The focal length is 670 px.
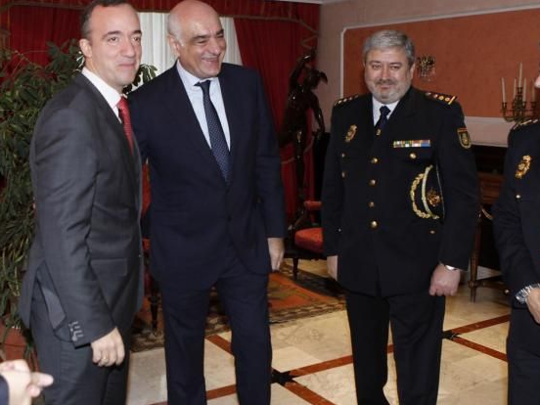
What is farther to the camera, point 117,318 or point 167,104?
point 167,104

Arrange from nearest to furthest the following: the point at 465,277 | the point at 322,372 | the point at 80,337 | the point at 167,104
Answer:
the point at 80,337
the point at 167,104
the point at 322,372
the point at 465,277

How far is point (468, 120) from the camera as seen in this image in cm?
640

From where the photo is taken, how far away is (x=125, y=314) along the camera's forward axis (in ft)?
6.62

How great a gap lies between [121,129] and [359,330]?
1.38m

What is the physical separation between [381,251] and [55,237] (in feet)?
4.20

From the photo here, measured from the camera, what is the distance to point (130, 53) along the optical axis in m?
1.99

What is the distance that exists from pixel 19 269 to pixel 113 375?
1171mm

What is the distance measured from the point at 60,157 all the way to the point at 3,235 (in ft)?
4.81

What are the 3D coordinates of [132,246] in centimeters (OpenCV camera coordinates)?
(-41, 13, 201)

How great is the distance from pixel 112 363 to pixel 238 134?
3.20 feet

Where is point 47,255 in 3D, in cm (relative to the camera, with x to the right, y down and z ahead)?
(-60, 14, 180)

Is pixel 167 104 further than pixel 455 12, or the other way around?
pixel 455 12

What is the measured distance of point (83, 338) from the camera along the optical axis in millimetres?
1814

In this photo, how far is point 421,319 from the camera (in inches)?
101

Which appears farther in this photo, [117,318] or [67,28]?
[67,28]

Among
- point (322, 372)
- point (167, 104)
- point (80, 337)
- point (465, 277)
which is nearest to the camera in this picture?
point (80, 337)

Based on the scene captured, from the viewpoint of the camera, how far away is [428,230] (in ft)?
8.41

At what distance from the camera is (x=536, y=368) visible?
2136mm

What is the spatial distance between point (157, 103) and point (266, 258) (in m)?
0.71

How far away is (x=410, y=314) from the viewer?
257 cm

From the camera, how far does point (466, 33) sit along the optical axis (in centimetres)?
629

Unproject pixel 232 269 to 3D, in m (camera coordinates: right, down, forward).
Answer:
(-0.14, 0.24, 2.49)
